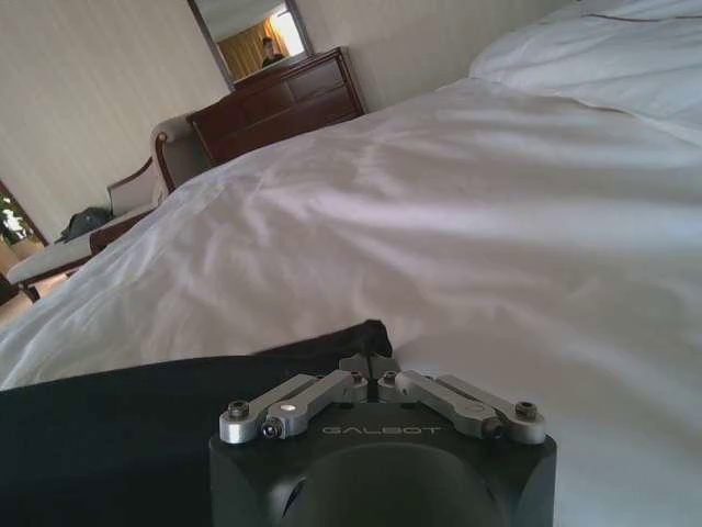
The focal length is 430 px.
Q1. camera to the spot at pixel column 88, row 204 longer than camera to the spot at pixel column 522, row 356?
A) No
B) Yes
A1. B

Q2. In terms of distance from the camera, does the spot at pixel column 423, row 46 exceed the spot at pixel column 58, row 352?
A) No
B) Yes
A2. B

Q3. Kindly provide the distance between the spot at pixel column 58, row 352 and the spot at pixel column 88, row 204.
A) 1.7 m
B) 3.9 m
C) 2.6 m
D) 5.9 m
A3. B

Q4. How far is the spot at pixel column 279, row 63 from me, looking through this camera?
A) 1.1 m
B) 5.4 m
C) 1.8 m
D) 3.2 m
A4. D

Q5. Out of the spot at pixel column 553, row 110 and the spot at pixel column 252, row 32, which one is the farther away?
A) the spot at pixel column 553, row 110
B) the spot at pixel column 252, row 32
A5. B

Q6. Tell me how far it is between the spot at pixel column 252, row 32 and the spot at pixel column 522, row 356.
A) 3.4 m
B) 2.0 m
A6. A

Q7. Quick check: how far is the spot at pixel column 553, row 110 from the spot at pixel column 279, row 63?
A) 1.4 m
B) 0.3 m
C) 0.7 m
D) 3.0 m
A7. D

